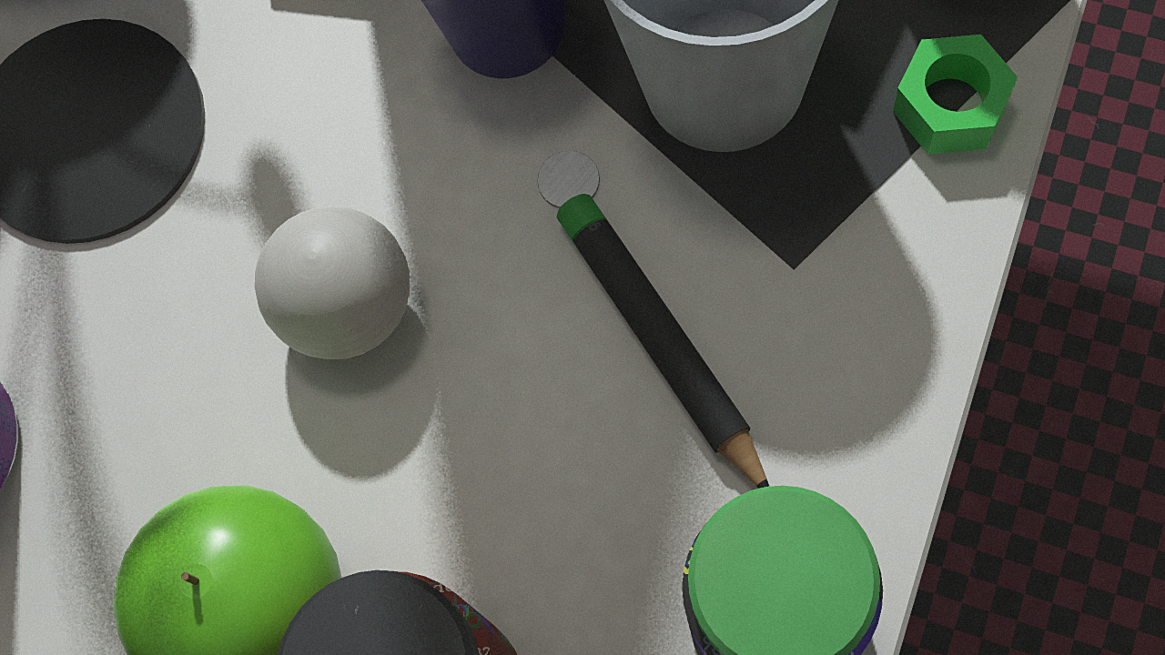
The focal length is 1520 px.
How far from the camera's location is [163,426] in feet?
1.910

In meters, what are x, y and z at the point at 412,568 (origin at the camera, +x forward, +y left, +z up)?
(0.555, 0.062, -0.088)

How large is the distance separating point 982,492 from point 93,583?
77.7 cm

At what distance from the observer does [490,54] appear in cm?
58.8

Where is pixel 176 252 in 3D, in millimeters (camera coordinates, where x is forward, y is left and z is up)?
(605, 161, 30)

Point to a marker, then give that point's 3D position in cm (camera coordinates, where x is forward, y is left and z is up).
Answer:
(661, 336), at (55.7, -2.9, -0.3)

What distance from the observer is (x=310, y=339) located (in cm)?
54.5

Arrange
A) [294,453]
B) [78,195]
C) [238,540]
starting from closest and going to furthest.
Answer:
[238,540] < [294,453] < [78,195]

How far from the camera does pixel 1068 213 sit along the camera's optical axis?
1232 mm

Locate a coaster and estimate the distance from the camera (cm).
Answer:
(95, 129), 62.1 cm

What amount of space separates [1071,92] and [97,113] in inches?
34.95

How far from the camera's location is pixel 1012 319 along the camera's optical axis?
3.965 feet

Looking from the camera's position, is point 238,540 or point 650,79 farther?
point 650,79

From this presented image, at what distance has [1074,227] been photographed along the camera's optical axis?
1.227 meters

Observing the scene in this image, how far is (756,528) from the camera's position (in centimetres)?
45.1

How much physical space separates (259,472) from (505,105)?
17.4 centimetres

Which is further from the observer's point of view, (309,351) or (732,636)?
(309,351)

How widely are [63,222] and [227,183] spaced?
0.067 m

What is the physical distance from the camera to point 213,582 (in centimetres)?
48.9
